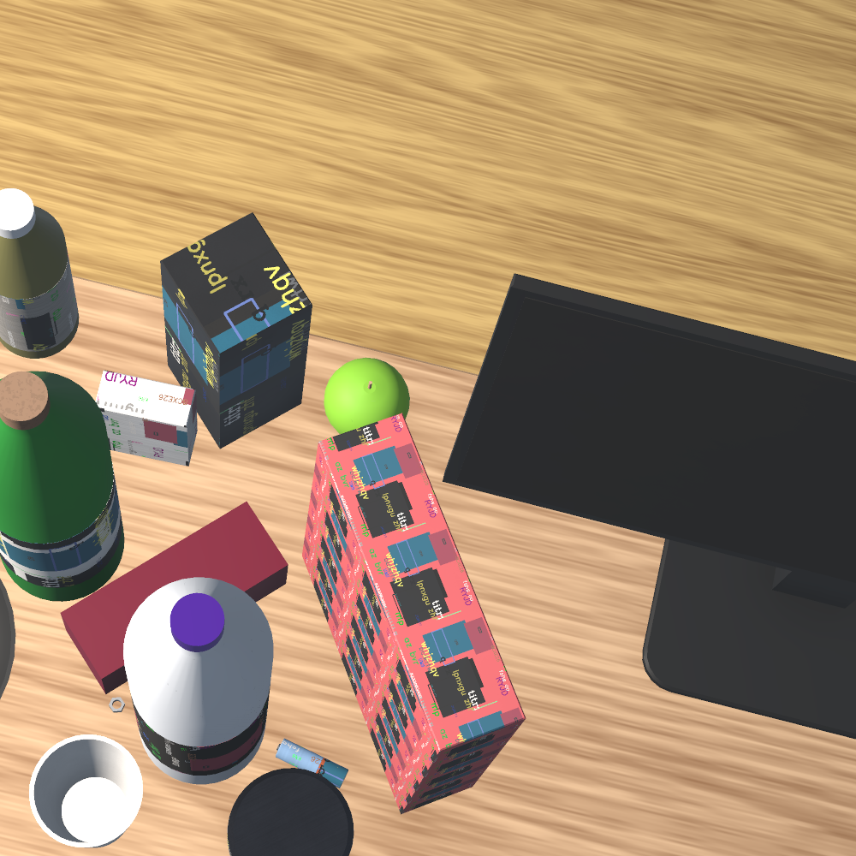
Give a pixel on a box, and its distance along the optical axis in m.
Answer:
(235, 329), 1.289 m

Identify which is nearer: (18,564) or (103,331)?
(18,564)

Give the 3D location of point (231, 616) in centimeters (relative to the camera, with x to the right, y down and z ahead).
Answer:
(-11.2, 10.8, 114.9)

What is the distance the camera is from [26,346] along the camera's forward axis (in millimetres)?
1451

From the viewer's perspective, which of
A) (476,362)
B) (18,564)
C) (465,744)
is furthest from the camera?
(476,362)

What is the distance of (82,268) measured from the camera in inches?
99.07

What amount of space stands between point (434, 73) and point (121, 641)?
56.88 inches

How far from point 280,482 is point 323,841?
10.49 inches

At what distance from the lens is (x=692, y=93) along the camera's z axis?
267.9 centimetres

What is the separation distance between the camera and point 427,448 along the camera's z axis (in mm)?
1483

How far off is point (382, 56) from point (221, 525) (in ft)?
4.523

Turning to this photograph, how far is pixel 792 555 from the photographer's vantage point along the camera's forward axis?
1347mm

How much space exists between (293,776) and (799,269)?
144.4cm

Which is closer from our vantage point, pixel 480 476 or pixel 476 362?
pixel 480 476

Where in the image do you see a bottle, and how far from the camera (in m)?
(56,488), 1.194 m

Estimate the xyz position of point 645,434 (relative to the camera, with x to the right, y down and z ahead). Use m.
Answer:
(0.130, 0.004, 1.202)

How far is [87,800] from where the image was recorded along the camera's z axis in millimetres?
1374

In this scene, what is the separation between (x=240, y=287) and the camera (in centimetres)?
129.9

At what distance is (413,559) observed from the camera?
1.181m
